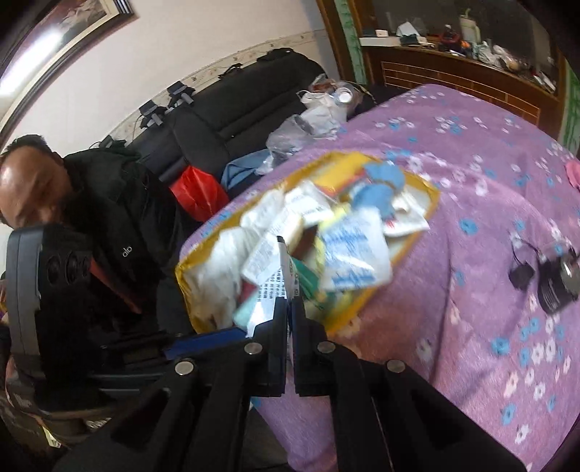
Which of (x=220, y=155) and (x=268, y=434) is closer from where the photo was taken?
(x=268, y=434)

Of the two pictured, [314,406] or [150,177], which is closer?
[314,406]

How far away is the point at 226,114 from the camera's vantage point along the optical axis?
96.7 centimetres

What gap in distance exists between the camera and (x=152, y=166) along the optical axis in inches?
34.48

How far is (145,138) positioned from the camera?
841 millimetres

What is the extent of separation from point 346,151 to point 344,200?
14.9cm

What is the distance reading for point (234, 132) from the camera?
1013mm

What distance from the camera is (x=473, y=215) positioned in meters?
0.224

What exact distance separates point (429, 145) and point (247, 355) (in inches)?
17.16

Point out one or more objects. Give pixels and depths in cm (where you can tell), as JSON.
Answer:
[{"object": "seated person", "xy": [108, 225]}, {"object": "tray", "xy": [433, 203], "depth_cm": 21.5}, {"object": "purple bed", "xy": [489, 189]}]

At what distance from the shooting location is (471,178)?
238mm

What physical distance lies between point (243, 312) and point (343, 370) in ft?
0.405

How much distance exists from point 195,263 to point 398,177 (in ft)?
0.879

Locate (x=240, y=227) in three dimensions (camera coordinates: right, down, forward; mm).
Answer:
(-51, -17, 229)

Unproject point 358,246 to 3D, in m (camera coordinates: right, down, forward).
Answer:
(0.058, 0.002, 0.177)

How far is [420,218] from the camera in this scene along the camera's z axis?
20.3cm

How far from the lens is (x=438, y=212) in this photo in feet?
0.806

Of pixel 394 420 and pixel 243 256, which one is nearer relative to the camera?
pixel 394 420
